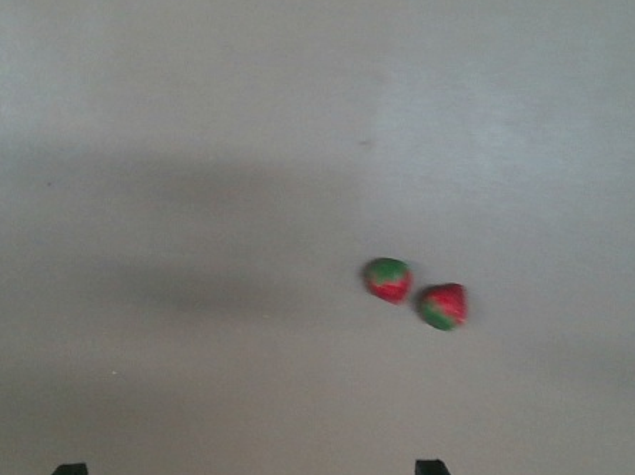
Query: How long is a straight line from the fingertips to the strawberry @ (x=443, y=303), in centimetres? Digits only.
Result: 27.3
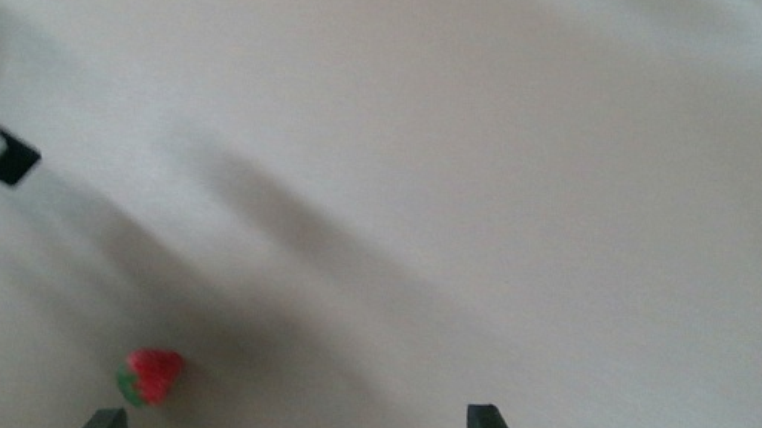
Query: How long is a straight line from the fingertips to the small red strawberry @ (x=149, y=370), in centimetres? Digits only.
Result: 18.2
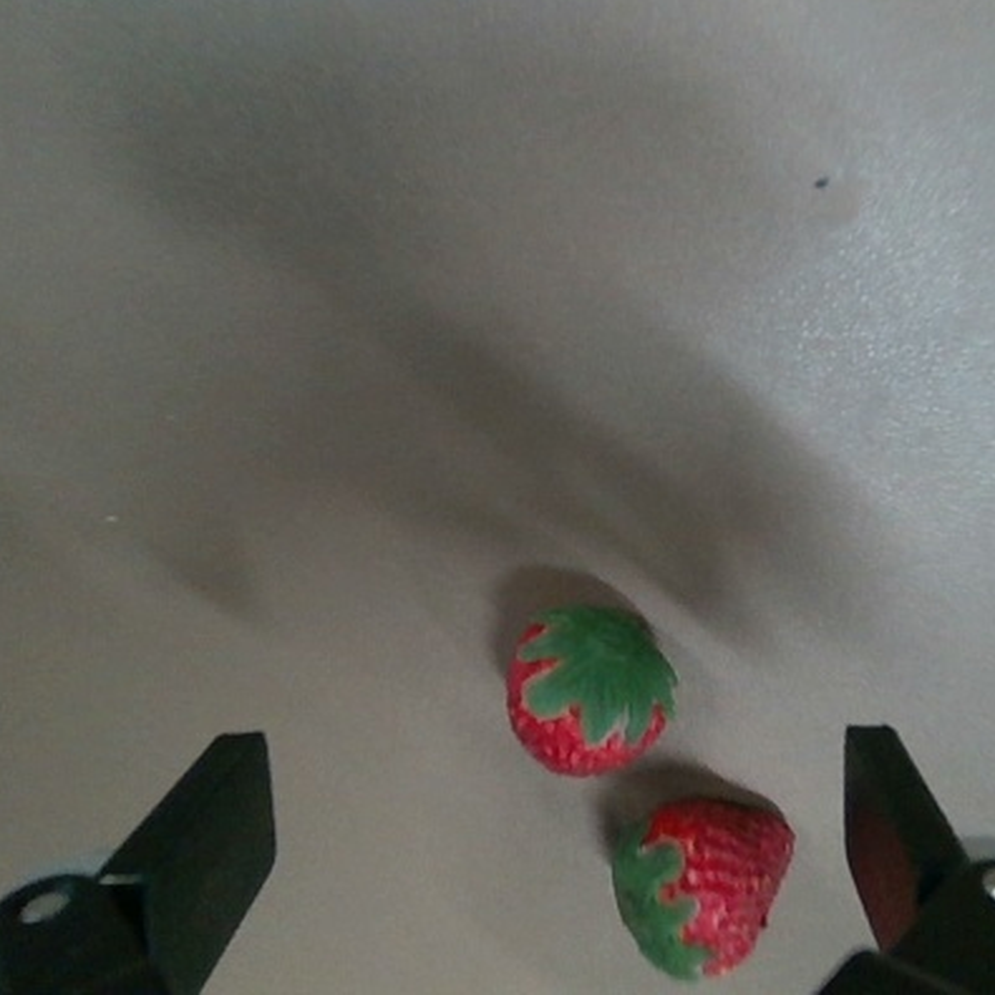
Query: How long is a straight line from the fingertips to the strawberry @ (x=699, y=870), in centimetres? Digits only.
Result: 4.2
